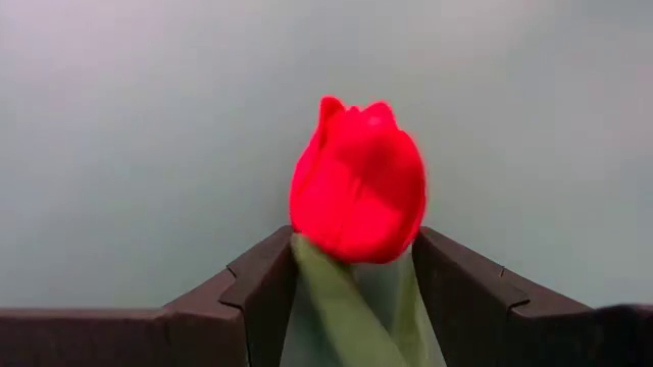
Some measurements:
What's the actual width across the red tulip? Answer in a sentence.
To fit around the red tulip, the fingers should spread 0.034 m.
i need the depth for the red tulip
Answer in a sentence.
In this image, the depth of the red tulip is roughly 0.080 m.
